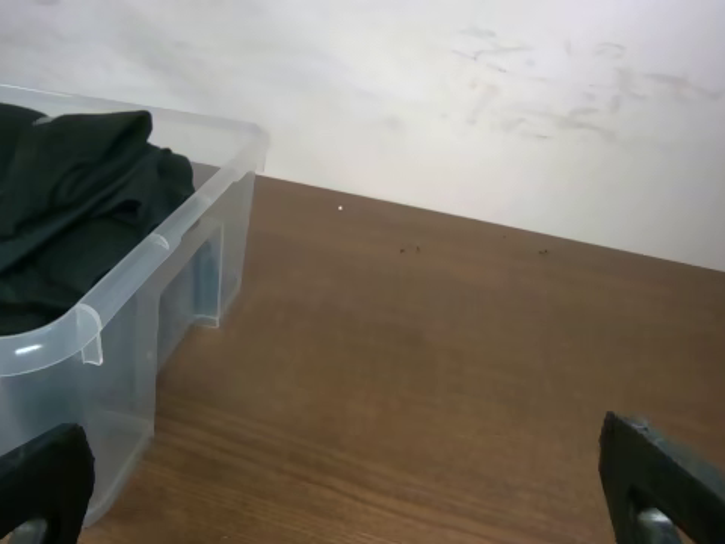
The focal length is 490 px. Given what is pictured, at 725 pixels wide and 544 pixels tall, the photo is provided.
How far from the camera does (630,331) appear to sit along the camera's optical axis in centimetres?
46.2

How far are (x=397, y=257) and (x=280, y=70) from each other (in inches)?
10.67

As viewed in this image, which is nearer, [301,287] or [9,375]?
[9,375]

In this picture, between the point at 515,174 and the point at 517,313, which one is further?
the point at 515,174

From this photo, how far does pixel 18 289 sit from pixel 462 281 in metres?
0.380

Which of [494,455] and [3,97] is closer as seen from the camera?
[494,455]

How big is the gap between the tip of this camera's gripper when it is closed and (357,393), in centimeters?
25.1

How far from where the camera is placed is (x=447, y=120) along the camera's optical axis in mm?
577

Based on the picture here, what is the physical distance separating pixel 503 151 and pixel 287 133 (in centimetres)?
26.3

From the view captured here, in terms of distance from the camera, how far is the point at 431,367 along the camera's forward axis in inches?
14.81

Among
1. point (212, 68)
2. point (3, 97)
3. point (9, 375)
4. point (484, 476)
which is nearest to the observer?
point (9, 375)

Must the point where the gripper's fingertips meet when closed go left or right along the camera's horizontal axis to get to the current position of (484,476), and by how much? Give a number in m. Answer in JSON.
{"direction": "right", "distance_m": 0.080}

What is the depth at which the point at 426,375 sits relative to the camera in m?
0.367

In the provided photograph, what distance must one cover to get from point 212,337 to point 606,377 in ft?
1.015

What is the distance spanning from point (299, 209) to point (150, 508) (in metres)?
0.385

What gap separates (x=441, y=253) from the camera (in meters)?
0.535

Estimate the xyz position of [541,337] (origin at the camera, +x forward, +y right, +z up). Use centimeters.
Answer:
(43.2, 15.3, -5.6)

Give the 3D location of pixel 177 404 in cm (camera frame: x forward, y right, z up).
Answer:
(30.6, -11.9, -8.5)

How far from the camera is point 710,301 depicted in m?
0.535

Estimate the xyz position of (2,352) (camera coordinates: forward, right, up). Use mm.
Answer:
(148, -116, -26)

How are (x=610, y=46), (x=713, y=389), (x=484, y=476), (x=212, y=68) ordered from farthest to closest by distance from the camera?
(x=212, y=68), (x=610, y=46), (x=713, y=389), (x=484, y=476)

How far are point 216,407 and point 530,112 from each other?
1.506ft

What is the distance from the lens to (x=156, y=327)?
252 millimetres

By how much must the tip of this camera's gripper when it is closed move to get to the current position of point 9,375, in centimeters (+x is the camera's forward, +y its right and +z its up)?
(5.5, -10.7, 0.1)

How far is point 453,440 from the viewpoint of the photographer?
31.9 centimetres

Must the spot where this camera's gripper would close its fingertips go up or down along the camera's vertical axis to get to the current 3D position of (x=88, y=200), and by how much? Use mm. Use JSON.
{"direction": "up", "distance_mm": 69}

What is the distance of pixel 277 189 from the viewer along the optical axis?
0.612 metres
